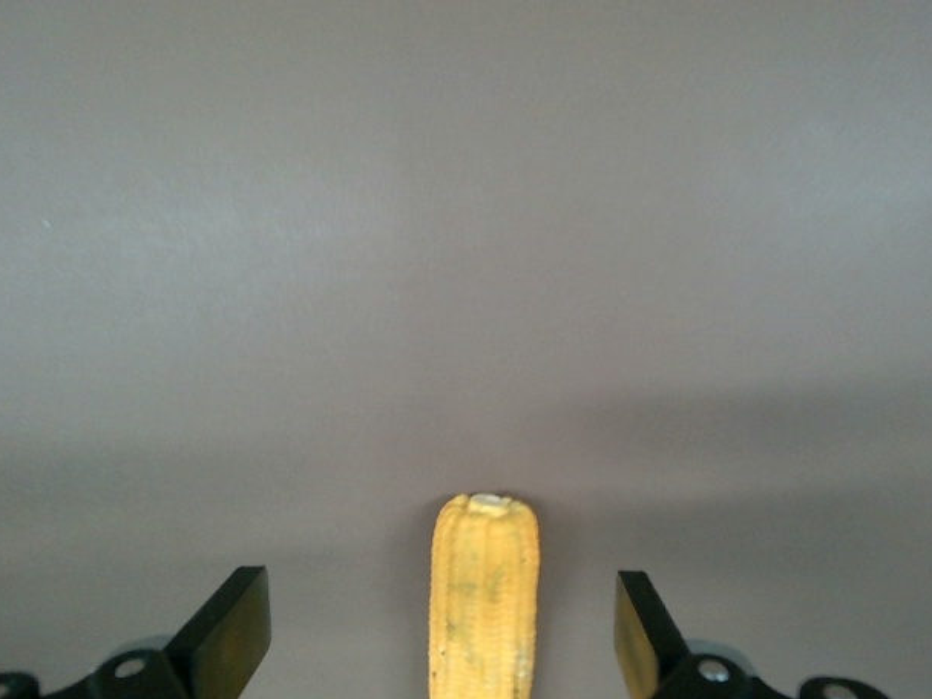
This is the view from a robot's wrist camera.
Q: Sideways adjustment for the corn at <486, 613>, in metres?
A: Probably 0.012 metres to the right.
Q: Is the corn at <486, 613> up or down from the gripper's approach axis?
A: Move down.
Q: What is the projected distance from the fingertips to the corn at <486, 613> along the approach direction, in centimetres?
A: Approx. 8.9 centimetres.
